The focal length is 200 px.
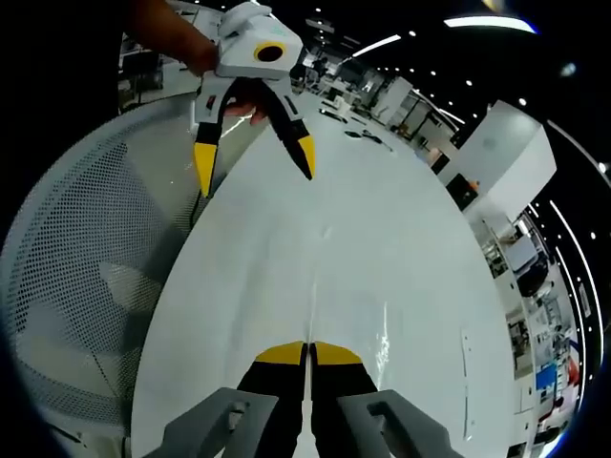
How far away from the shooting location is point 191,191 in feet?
0.86

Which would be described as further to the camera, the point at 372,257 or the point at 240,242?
the point at 372,257

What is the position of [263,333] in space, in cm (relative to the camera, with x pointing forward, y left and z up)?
(20.5, 4.9, -9.9)

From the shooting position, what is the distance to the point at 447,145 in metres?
4.08

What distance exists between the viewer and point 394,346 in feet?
0.86

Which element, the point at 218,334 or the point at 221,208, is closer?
the point at 218,334

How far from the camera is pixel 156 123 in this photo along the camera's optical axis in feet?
0.54

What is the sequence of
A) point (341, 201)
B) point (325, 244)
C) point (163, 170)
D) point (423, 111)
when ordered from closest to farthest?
point (163, 170) → point (325, 244) → point (341, 201) → point (423, 111)

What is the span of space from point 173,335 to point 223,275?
9.5 centimetres

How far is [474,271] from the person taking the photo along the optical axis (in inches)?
24.19

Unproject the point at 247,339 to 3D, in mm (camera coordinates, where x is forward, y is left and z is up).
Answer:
(194, 64, -102)

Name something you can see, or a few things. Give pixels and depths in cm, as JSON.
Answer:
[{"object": "bag", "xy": [382, 343], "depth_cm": 25.9}]

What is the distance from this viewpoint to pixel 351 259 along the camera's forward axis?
0.33 metres

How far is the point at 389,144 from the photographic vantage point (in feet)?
3.58

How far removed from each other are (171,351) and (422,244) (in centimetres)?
57.4

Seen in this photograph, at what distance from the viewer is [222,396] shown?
5.1cm

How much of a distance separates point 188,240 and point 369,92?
643.8 cm

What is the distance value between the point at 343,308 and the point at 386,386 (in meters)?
0.14
